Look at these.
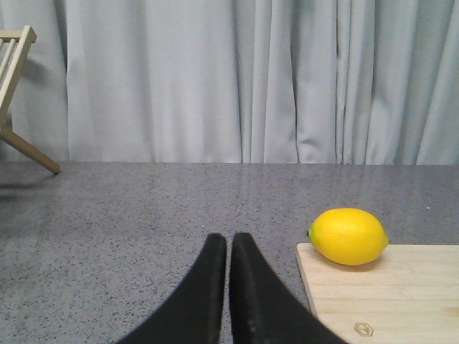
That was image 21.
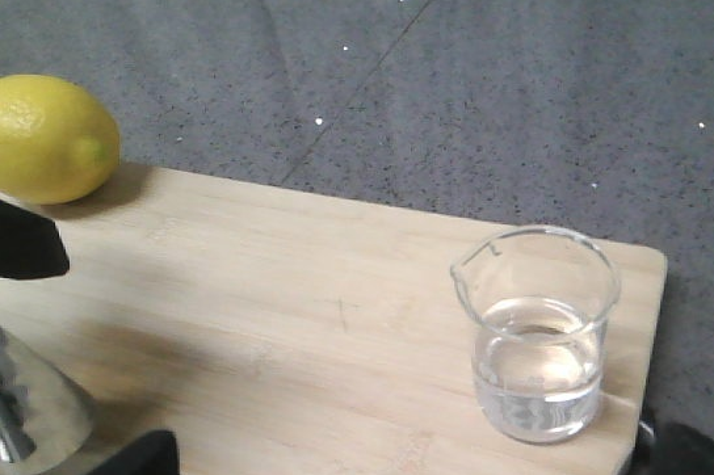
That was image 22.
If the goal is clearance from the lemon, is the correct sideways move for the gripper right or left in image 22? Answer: right
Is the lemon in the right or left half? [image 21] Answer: right
